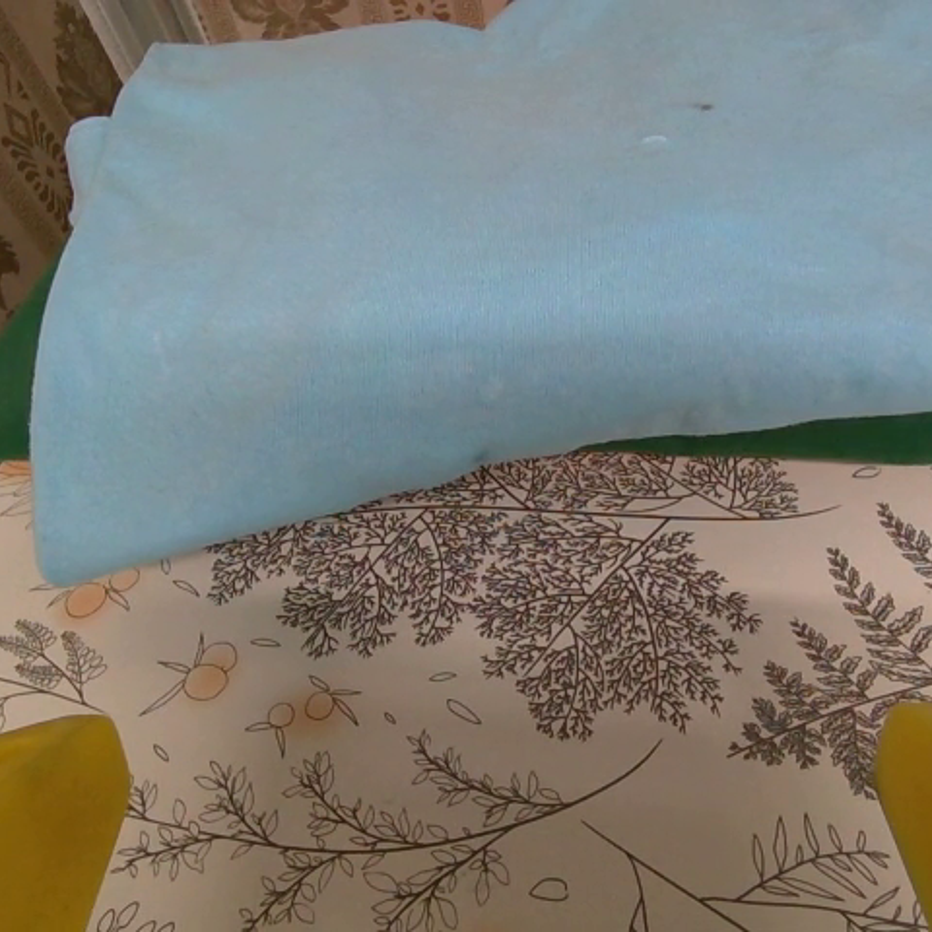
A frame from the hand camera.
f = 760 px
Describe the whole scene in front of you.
A light blue piece of fabric lies across the view, with something dark green showing from under it. The pale surface in front is printed with dark leafy branches and small orange fruits. Yellow gripper fingers show at both sides, and a brown patterned backdrop is visible at the top left.
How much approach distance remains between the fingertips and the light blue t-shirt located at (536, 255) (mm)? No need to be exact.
90 millimetres.
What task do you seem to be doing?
Handling or folding cloth items
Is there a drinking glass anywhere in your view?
No, there isn't.
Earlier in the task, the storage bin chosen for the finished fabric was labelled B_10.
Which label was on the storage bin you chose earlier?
The chosen storage bin was labelled B_10.
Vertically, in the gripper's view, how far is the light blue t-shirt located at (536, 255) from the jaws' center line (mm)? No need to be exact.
Up by 43 millimetres.
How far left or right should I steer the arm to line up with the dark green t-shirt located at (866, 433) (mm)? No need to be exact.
Right by 85 millimetres.
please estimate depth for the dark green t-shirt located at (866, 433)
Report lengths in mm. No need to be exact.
172 millimetres.
